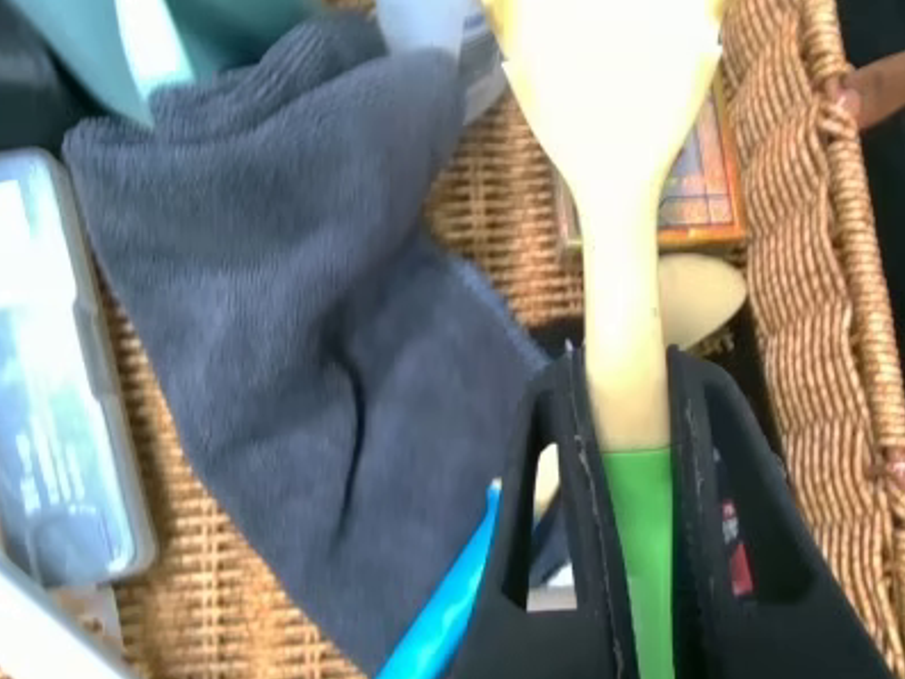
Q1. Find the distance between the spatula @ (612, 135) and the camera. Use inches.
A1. Roughly 4 inches.

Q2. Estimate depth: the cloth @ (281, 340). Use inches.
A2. That's 7 inches.

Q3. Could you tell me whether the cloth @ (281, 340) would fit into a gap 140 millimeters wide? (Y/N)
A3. Y

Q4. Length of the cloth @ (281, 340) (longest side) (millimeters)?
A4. Looks like 128 millimeters.

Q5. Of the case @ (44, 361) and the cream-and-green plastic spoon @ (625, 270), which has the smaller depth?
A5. The closer one is the cream-and-green plastic spoon.

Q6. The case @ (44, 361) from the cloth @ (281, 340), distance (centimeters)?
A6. Roughly 9 centimeters in a straight line.

